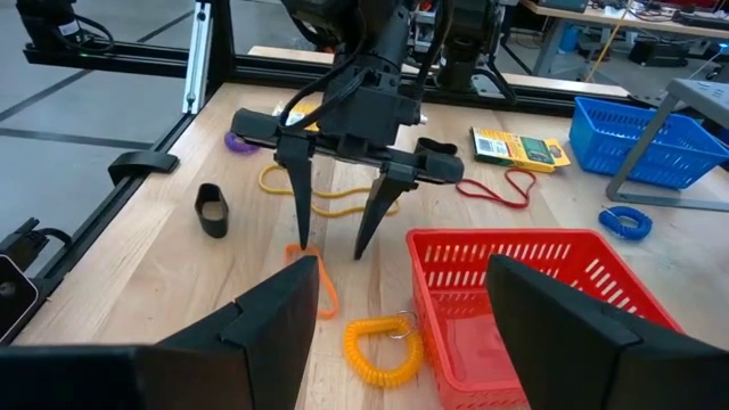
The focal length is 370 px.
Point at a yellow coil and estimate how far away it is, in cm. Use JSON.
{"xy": [381, 377], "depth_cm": 23.2}
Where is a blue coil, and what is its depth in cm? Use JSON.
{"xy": [631, 232], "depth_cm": 36.7}
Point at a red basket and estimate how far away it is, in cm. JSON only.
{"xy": [571, 254], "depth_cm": 28.8}
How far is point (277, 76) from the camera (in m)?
0.560
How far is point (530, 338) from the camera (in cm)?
8.2
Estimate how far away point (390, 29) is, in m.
0.263
